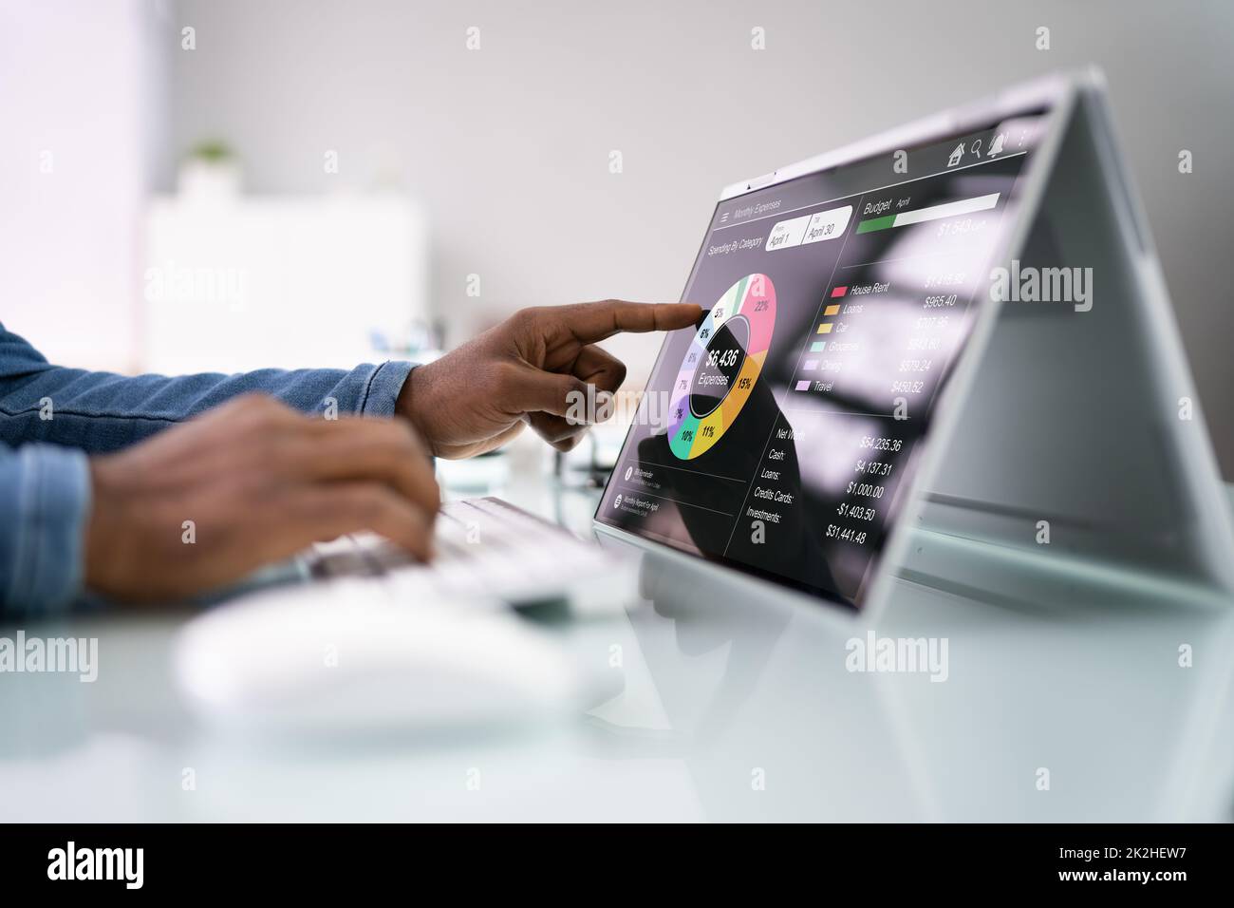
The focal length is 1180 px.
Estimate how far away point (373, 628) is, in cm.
30.1
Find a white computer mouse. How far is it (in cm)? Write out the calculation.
Position in the image: (373, 662)
Edges: (173, 655), (584, 673)
Size in the image = √((584 - 173)² + (673 - 655)²) = 411 px
Physical size ≈ 10.5 cm
Distance from the camera = focal length × physical size / size in the image = 1180 × 10.5 / 411 = 30.1 cm
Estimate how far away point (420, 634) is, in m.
0.301
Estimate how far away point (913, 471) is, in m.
0.393
